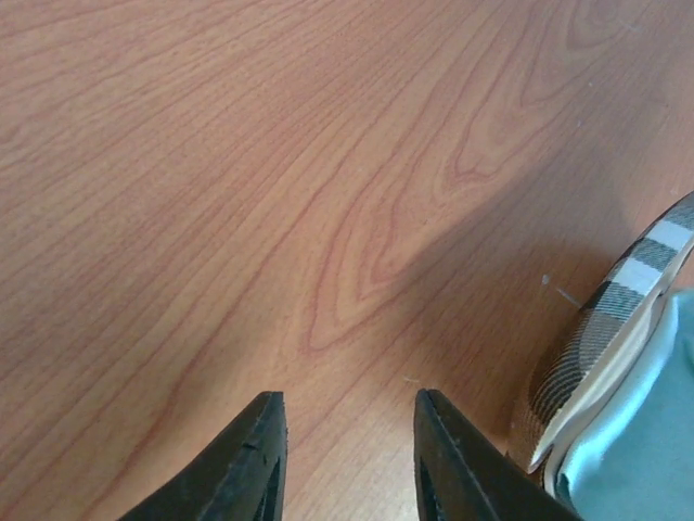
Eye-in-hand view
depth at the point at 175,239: 12.6 centimeters
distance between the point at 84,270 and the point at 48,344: 2.0 centimeters
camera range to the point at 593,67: 25.4 centimeters
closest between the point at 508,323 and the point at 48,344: the point at 48,344
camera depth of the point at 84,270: 11.4 centimeters
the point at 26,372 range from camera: 10.3 centimeters
